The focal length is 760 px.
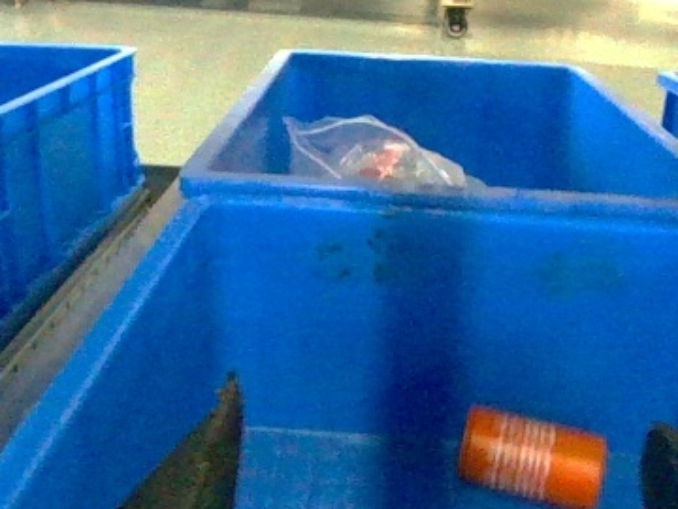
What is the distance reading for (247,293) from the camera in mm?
437

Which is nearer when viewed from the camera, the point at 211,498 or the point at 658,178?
the point at 211,498

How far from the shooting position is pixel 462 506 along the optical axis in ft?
1.38

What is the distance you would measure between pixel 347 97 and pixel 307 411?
474 millimetres

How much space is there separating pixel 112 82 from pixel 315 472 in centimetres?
52.3

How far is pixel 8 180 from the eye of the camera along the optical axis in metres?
0.58

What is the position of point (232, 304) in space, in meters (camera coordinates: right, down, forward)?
(-0.062, 0.029, 0.439)

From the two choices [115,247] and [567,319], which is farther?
[115,247]

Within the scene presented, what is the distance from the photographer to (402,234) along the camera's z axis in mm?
425

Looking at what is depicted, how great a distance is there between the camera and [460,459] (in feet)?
1.39

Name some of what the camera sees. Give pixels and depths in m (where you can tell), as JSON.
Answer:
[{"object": "orange cap", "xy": [532, 457], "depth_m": 0.408}, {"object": "clear bag", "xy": [373, 153]}]

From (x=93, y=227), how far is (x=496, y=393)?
0.45 m

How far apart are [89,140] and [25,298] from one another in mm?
196

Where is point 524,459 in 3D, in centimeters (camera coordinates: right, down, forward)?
(10.0, 11.1, 40.8)

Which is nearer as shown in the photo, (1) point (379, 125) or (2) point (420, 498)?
(2) point (420, 498)

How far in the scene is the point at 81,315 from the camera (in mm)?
594

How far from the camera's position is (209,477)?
0.08 metres

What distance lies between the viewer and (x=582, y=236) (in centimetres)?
42.1
